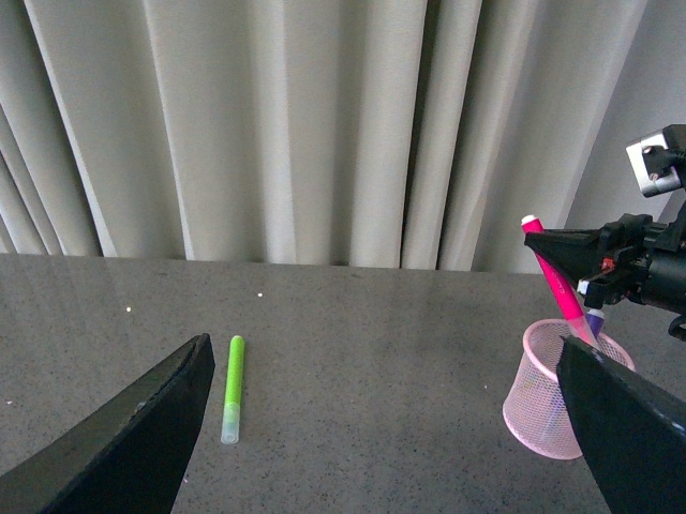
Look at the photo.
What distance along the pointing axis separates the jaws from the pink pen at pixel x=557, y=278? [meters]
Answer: Still 0.208 m.
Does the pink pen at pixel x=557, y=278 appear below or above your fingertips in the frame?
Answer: In the frame, the pink pen at pixel x=557, y=278 is above the fingertips.
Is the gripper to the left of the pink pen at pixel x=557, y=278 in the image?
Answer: Yes.
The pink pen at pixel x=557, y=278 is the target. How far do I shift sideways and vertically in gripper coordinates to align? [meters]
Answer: It's 0.162 m right and 0.110 m down in the gripper's frame.
